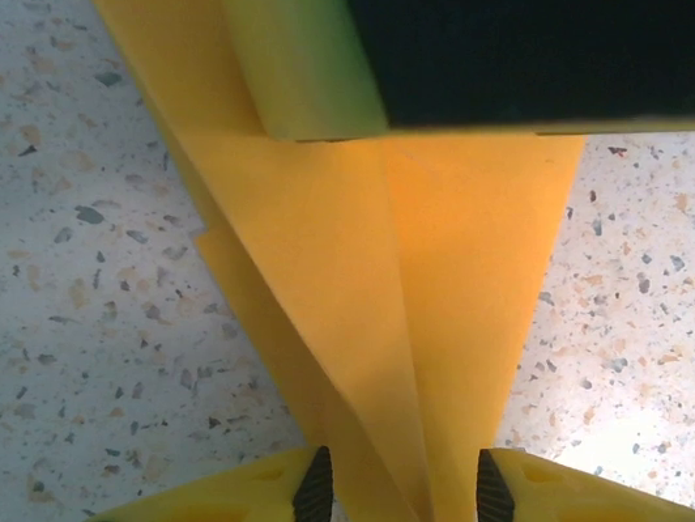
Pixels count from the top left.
(1) Tool tip moves 10 mm along its heading. Still short of the half-folded paper plane @ 423,274 afterwards?
Solution: Yes
